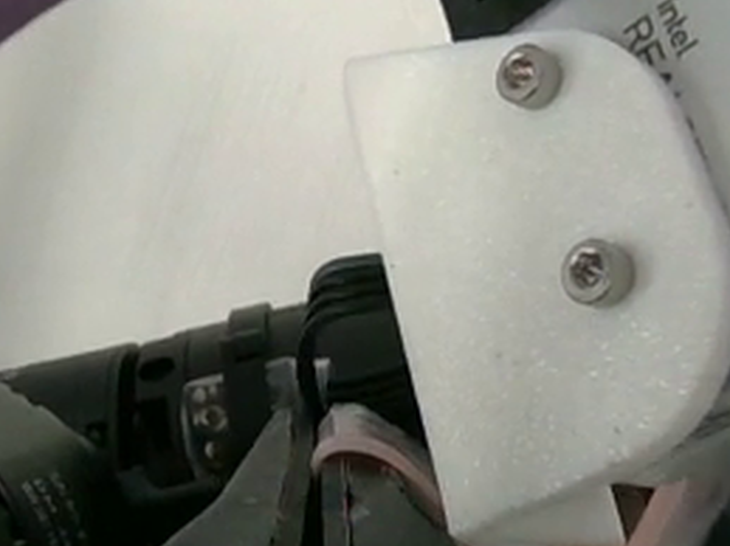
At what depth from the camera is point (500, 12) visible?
0.388 feet

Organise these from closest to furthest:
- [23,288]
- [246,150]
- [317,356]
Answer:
[317,356] → [246,150] → [23,288]

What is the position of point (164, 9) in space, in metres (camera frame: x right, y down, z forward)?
(-0.076, -0.101, 0.420)

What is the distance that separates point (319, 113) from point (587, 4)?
26.3 cm

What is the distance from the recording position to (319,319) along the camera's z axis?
0.17 metres

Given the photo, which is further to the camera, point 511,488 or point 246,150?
point 246,150

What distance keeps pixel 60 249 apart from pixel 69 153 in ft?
0.13

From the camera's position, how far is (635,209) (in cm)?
10.2

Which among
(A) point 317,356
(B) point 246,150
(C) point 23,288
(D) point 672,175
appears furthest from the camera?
(C) point 23,288

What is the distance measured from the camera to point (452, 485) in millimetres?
114

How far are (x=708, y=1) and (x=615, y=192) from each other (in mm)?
20

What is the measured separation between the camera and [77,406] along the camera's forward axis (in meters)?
0.17

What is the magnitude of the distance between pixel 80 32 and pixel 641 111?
1.273ft

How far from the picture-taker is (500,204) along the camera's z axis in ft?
0.36

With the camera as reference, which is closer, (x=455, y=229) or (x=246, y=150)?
(x=455, y=229)

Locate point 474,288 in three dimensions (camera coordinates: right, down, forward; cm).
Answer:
(1.1, 0.2, 11.1)

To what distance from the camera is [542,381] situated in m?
0.11

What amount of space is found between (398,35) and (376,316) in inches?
7.91

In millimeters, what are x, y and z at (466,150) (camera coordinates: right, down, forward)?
(10, -12, 111)

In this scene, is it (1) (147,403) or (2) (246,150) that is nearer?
(1) (147,403)

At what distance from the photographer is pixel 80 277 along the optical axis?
1.451 ft

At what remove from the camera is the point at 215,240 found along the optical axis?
395 mm

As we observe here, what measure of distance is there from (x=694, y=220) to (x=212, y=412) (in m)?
0.09
